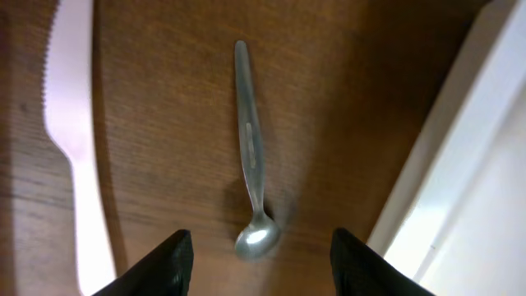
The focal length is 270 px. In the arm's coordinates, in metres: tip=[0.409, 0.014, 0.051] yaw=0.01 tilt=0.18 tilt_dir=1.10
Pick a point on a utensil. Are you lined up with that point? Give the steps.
Utensil: pixel (258, 238)
Going straight down, the gripper lands at: (253, 178)
Gap right in the picture ≈ 0.004 m
Gap up in the picture ≈ -0.041 m
Picture right, in the arm's axes = (cos(yaw), sin(yaw)) = (cos(0.01), sin(0.01)) = (1.000, 0.010)
Picture up, in the arm's axes = (-sin(yaw), cos(yaw)) = (-0.010, 1.000)
Move = gap right · picture right + gap up · picture up = 0.004 · (1.000, 0.010) + (-0.041) · (-0.010, 1.000) = (0.004, -0.041) m
Target = tip + move = (0.409, 0.014) + (0.004, -0.041) = (0.413, -0.027) m
Distance to move = √(0.004² + (-0.041)²) = 0.041 m
Lined up (within 0.02 m)? 0.041 ≥ 0.02, so no
